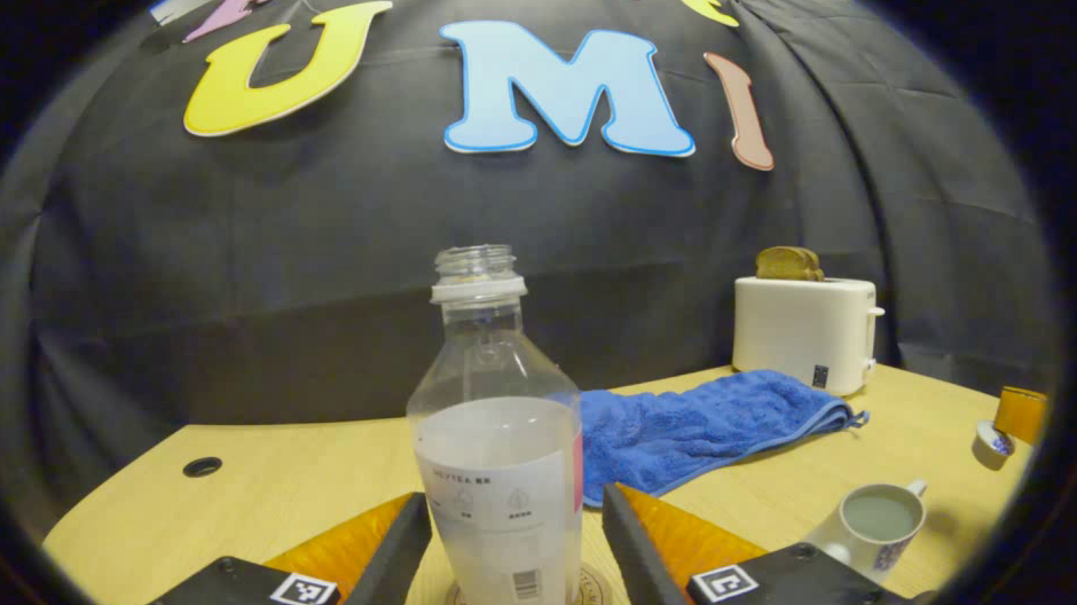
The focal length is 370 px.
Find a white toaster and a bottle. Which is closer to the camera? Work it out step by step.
White toaster: pixel (803, 320), depth ≈ 40.2 cm
Bottle: pixel (497, 400), depth ≈ 11.1 cm
Compare the depths: 11.1 < 40.2
Answer: bottle
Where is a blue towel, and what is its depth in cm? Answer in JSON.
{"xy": [661, 438], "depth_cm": 33.3}
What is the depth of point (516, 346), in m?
0.12
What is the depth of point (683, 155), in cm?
50.3
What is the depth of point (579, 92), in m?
0.46
